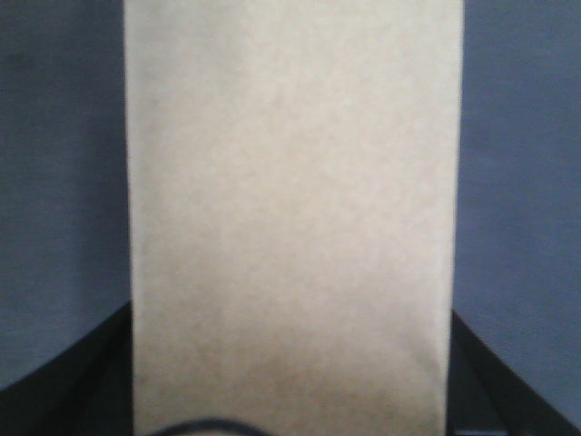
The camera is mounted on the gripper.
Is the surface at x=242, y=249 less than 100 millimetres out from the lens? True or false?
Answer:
True.
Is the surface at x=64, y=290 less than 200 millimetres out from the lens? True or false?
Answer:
False.
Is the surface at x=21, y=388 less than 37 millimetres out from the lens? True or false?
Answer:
False.
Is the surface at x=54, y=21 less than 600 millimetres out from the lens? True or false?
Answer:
True.
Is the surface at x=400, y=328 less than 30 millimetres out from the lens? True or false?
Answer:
False.
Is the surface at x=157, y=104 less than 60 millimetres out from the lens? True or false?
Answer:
False.
